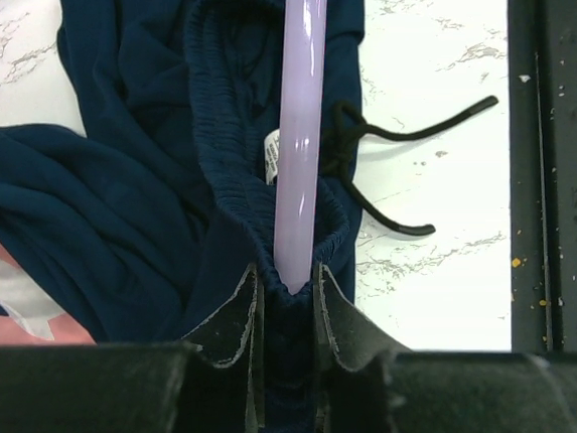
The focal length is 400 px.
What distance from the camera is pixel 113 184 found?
0.301 m

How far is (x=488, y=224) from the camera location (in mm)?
270

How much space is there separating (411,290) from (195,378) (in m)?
0.250

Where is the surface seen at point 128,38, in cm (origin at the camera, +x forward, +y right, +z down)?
(30.4, -12.2, -13.5)

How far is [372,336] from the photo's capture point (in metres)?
0.082

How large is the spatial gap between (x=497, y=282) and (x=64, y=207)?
1.021 feet

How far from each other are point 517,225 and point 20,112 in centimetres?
43.5

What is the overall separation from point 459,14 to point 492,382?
34.9 cm

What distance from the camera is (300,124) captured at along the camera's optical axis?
0.129 metres

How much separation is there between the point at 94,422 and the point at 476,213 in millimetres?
285

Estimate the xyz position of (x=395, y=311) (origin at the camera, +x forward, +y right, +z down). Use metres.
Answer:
(0.269, 0.074, 0.066)

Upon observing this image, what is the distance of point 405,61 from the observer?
1.015 ft

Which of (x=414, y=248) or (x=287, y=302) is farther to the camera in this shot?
(x=414, y=248)

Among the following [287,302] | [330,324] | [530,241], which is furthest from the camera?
[530,241]

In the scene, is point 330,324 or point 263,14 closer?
point 330,324

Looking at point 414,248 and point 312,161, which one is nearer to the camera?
point 312,161

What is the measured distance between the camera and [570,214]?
0.260 metres

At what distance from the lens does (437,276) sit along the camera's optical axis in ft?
0.882

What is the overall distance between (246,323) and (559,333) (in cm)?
24.7

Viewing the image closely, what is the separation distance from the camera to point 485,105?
28.8cm

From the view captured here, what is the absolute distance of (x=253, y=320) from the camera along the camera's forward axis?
0.308ft

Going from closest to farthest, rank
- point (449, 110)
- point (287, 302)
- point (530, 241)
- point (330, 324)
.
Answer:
point (330, 324) → point (287, 302) → point (530, 241) → point (449, 110)

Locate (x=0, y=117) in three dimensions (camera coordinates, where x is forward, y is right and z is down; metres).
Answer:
(0.377, -0.272, -0.093)
